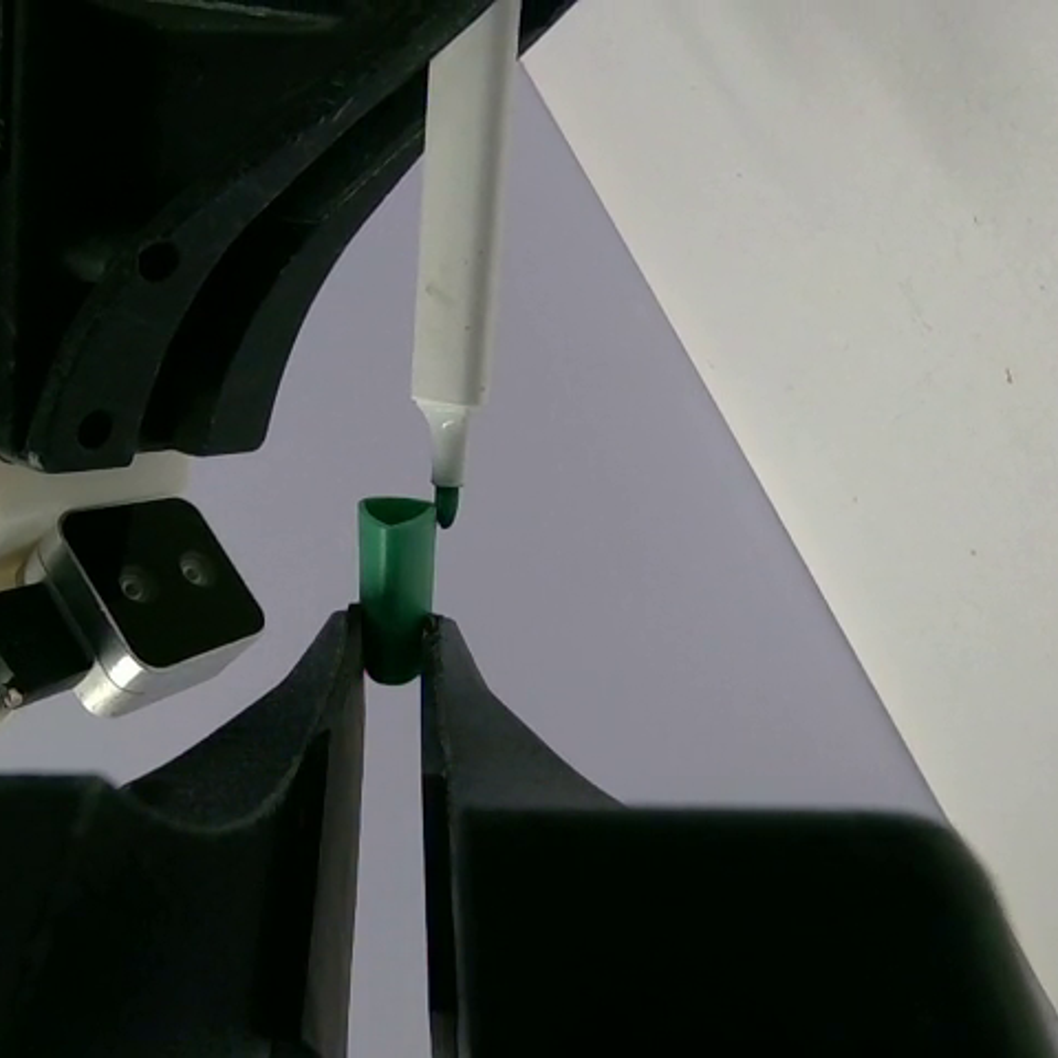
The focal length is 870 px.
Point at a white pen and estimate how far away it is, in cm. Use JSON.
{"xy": [470, 76], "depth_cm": 11.9}
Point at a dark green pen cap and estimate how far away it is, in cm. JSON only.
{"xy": [397, 527], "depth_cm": 13.2}
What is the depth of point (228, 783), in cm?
7.8
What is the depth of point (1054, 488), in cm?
34.8
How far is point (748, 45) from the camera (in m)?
0.41
